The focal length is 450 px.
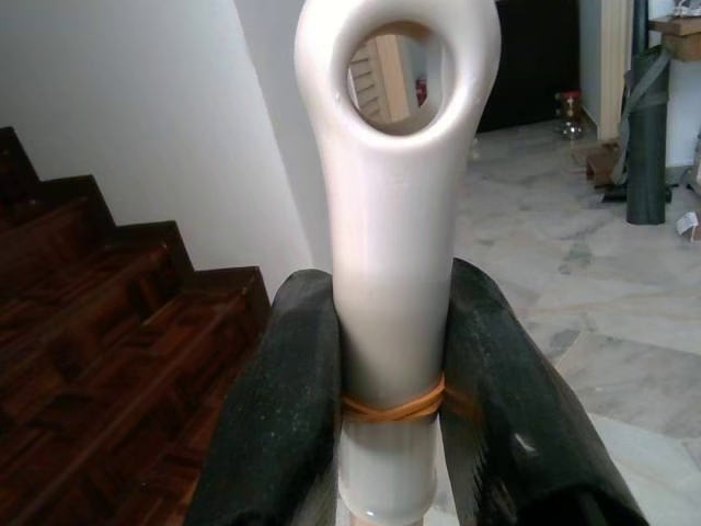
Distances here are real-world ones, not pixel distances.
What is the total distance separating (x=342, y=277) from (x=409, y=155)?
0.074ft

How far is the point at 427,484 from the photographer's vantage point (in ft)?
0.311

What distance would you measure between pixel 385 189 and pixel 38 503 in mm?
976

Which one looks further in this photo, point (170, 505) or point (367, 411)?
point (170, 505)

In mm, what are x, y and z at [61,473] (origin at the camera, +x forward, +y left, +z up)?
(788, 515, -369)

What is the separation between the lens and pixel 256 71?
3.072ft

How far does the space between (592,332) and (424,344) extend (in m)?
1.312

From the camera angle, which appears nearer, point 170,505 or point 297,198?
point 170,505

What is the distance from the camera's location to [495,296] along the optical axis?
7.9 cm

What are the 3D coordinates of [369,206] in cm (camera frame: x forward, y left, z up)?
(6.4, -0.2, 0.8)

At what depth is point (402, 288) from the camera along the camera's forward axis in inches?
2.68

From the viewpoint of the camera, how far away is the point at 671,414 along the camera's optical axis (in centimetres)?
95.2

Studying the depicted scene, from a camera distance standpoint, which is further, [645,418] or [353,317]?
[645,418]

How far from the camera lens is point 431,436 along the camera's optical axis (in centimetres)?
8.8

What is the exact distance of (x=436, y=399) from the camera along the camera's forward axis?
0.264 ft

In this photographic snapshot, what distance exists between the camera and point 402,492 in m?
0.091

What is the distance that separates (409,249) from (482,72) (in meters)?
0.026

